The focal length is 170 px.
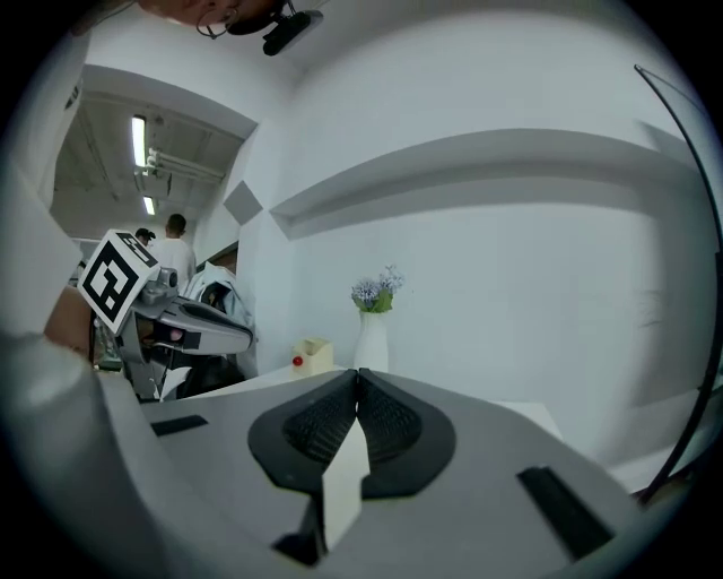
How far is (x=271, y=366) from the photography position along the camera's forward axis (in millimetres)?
884

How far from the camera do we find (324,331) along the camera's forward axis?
810mm

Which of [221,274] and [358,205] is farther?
[358,205]

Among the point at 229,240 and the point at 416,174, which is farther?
the point at 229,240

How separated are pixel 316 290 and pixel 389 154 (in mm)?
669

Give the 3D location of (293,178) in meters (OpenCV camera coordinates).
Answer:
(-0.352, -0.548, 0.745)

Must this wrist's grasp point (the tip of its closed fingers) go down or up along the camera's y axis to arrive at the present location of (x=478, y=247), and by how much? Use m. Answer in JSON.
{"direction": "up", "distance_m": 0.180}

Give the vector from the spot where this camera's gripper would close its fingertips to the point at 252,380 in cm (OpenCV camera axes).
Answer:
(-33.9, 24.4, 33.5)

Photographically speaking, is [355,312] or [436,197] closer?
[436,197]

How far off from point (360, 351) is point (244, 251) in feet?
3.250

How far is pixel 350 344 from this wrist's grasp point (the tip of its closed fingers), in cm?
65.6

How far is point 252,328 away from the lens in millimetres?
807

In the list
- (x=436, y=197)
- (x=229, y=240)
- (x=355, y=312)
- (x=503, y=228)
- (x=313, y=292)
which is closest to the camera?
(x=503, y=228)

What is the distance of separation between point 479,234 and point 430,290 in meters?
0.248

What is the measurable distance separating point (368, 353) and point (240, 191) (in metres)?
1.089

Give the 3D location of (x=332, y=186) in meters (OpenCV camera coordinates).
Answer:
(-0.130, -0.435, 0.673)

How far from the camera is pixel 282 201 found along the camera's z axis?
0.783m

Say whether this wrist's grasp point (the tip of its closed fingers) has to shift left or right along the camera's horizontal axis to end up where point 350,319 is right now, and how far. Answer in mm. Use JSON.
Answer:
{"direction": "left", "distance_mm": 45}

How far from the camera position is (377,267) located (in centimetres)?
67.5

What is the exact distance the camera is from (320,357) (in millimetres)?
515

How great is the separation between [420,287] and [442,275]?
0.086 meters

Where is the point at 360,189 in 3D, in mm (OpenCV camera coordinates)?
(-8, -435, 706)

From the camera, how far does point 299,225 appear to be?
948mm

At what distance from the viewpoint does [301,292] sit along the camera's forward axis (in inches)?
36.00

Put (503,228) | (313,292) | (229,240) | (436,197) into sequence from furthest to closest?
1. (229,240)
2. (313,292)
3. (436,197)
4. (503,228)

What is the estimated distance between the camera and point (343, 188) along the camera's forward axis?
2.269 ft

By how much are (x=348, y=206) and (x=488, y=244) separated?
1.992ft
